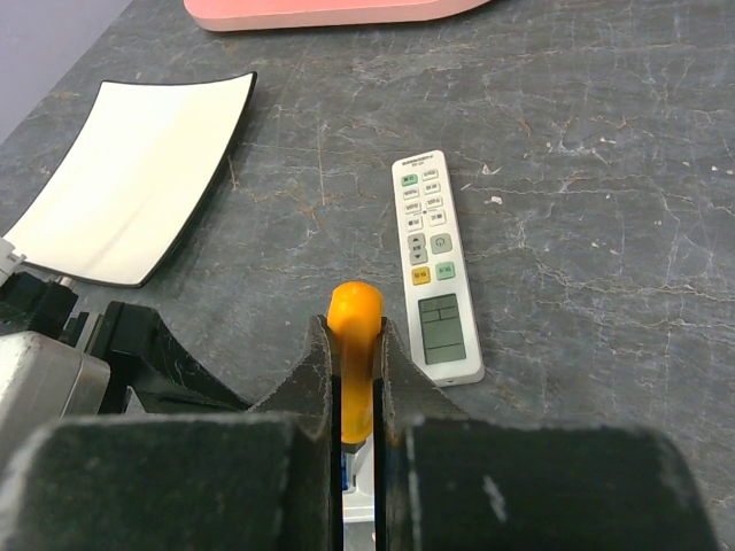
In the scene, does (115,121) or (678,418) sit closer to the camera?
(678,418)

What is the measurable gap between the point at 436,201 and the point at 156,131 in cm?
29.5

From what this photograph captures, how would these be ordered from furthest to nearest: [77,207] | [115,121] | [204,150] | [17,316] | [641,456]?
[115,121], [77,207], [204,150], [17,316], [641,456]

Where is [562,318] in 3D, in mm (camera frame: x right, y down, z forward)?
(105, 23, 238)

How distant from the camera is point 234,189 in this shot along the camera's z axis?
36.9 cm

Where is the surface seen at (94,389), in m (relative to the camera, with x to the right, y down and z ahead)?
(-0.071, 0.030, 0.117)

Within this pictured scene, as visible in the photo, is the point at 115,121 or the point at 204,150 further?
the point at 115,121

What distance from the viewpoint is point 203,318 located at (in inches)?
12.62

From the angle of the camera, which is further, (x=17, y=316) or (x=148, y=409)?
(x=148, y=409)

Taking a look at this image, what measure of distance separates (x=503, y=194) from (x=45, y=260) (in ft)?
1.25

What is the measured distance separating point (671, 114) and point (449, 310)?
18.4 cm

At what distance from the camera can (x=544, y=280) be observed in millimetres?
251

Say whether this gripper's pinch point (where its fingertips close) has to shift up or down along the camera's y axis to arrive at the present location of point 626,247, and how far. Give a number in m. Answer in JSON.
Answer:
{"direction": "up", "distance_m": 0.034}

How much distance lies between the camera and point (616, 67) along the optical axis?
29.7 centimetres

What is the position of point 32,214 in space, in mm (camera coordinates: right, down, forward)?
(-318, -59, 424)

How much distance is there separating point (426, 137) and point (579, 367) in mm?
189

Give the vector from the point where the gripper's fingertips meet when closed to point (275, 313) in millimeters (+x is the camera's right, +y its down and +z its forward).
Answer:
(-58, 7, 152)

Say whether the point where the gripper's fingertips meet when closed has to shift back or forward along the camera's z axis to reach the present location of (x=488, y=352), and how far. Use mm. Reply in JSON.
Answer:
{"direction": "forward", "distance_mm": 94}

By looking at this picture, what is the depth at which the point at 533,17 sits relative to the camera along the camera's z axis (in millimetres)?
343

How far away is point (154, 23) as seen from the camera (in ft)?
1.82

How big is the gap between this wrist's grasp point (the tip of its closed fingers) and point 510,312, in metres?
0.13

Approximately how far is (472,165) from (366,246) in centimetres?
8.9

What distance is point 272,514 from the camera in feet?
0.13

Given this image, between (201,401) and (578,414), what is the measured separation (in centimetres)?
18.1

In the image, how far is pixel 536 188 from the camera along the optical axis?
27.7 centimetres

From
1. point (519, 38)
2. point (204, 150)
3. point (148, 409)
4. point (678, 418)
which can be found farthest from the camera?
point (204, 150)

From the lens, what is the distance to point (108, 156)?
42.8cm
